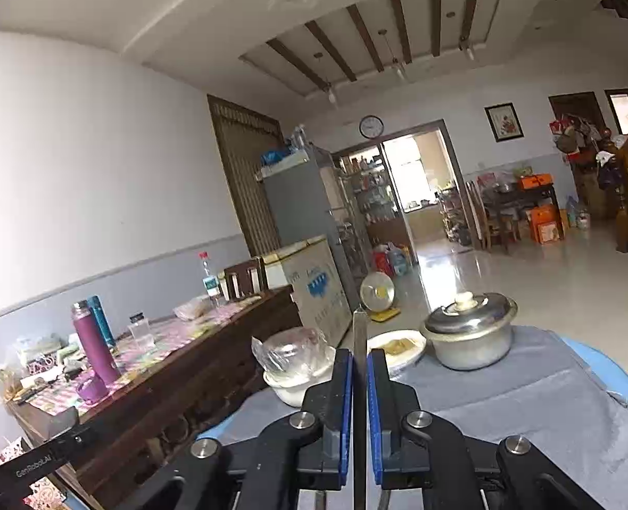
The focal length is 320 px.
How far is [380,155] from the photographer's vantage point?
467.7 centimetres

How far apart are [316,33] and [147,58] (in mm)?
1533

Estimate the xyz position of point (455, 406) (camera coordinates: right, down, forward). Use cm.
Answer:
(24.7, 27.0, 48.0)

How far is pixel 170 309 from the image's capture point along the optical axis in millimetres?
1866

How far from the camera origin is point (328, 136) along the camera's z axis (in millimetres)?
4855

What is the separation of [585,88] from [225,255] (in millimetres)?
5678

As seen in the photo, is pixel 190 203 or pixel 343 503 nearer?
pixel 343 503

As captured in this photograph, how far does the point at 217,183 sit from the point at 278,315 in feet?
6.38

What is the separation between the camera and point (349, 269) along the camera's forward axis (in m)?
3.17

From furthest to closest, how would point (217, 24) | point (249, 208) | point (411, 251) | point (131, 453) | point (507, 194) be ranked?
point (411, 251) → point (507, 194) → point (249, 208) → point (217, 24) → point (131, 453)

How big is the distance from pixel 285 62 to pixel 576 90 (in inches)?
173.99

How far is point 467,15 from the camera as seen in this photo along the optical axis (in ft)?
7.97

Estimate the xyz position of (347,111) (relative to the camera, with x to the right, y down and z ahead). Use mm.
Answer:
(466, -2275, 4648)

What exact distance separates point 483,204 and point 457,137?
3.540ft

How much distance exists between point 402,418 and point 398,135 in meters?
4.95

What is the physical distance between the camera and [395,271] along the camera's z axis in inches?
172.15

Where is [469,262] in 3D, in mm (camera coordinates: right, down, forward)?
(1994, 77, 3752)

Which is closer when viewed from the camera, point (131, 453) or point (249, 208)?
point (131, 453)

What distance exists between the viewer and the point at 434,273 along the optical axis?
3.82m

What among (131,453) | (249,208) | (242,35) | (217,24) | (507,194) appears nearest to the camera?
(131,453)

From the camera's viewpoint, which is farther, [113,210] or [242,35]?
[242,35]

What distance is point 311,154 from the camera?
10.289 feet

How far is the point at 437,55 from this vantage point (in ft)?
10.98
